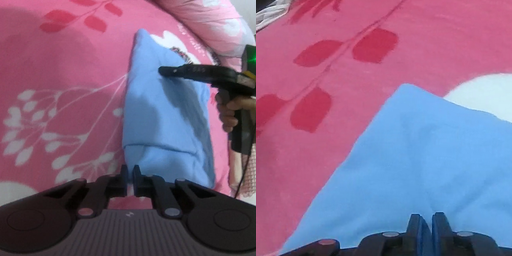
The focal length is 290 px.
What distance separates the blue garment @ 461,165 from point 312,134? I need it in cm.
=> approximately 12.4 cm
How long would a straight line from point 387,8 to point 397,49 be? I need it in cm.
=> approximately 7.0 cm
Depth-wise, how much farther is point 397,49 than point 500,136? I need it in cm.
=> approximately 9.4 cm
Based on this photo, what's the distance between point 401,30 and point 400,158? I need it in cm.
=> approximately 14.1 cm
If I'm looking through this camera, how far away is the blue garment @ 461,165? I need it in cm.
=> approximately 14.8 cm
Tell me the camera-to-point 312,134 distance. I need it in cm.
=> approximately 22.3 cm
